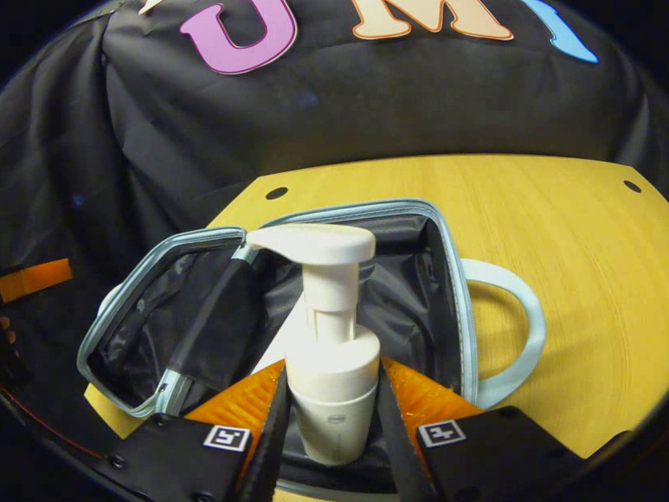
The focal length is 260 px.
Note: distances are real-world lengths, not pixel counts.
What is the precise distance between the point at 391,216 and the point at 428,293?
11.7 centimetres

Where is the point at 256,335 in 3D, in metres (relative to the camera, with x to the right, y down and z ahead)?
(-0.090, 0.109, 0.271)

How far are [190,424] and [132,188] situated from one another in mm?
906

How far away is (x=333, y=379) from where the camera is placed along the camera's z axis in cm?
9.4

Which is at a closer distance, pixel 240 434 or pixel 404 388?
pixel 240 434

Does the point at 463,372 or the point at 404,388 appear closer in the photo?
the point at 404,388

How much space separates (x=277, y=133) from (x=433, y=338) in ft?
2.07

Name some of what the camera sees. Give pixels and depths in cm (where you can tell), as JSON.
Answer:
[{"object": "bare wooden table", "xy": [580, 223]}, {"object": "small suitcase", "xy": [452, 278], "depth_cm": 21.8}, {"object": "suitcase handle", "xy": [532, 335], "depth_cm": 18.5}, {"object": "white pump bottle", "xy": [331, 350], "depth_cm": 10.0}]

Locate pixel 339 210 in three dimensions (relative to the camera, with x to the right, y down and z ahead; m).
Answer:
(0.007, -0.059, 0.326)

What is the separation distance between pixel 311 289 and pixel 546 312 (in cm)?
28.8

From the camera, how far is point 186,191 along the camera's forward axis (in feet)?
2.49

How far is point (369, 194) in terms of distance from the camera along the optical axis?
506mm

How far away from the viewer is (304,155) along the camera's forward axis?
0.64 meters

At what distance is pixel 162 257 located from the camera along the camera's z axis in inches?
15.76

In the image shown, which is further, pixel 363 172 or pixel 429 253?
pixel 363 172

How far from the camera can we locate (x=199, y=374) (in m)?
0.19

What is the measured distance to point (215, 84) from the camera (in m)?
0.48

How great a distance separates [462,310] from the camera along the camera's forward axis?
18.8 cm
